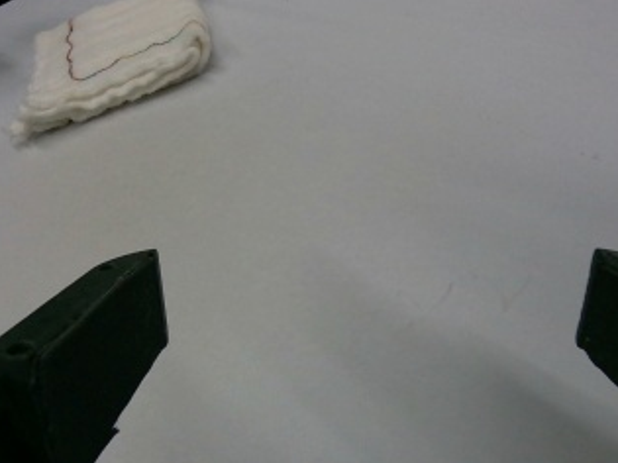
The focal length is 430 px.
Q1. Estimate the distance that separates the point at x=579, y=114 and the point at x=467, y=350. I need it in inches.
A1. 4.6 inches.

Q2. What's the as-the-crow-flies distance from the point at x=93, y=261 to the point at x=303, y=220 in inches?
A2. 4.0 inches.

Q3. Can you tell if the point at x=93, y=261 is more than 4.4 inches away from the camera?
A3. Yes.

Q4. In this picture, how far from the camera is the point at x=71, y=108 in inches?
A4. 10.9 inches.

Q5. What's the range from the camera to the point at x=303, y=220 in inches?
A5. 7.1 inches.

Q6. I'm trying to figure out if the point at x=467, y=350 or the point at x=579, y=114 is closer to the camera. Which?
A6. The point at x=467, y=350.

